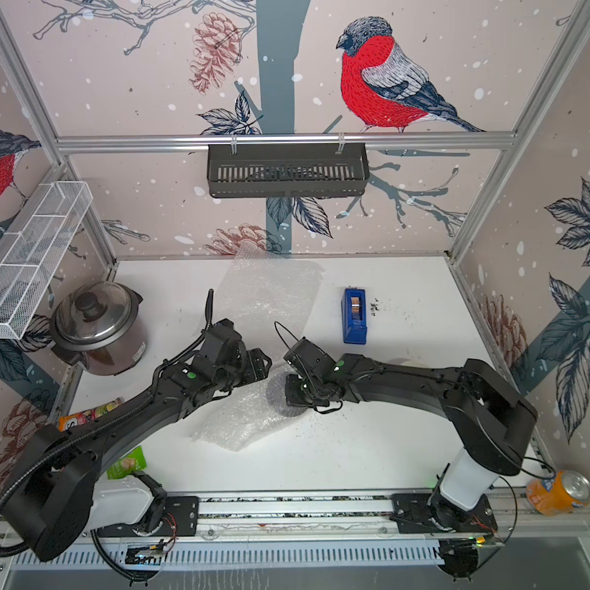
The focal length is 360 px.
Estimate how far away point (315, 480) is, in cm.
80.3
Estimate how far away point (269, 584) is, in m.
0.680
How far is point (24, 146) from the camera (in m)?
0.868
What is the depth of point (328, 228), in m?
1.210
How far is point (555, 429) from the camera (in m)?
0.844
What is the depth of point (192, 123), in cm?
92.8
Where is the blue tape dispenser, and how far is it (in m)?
(353, 304), 1.019 m
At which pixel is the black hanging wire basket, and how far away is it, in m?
(251, 173), 1.083 m
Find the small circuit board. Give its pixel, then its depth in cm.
(149, 554), 71.8 cm
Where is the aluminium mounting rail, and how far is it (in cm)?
(247, 517), 76.1 cm
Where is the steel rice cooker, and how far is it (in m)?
(98, 327), 0.870 m
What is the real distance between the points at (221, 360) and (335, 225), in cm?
71.3
